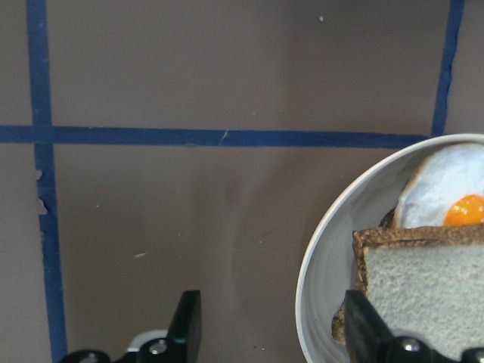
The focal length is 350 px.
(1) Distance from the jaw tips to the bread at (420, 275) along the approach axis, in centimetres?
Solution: 4.6 cm
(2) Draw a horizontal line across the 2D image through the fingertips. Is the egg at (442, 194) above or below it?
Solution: above
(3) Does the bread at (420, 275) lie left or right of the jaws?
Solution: right
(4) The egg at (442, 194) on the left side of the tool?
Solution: no
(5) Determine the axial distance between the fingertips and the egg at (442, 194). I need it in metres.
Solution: 0.059 m
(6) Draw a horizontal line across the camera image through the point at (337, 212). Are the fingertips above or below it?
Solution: below
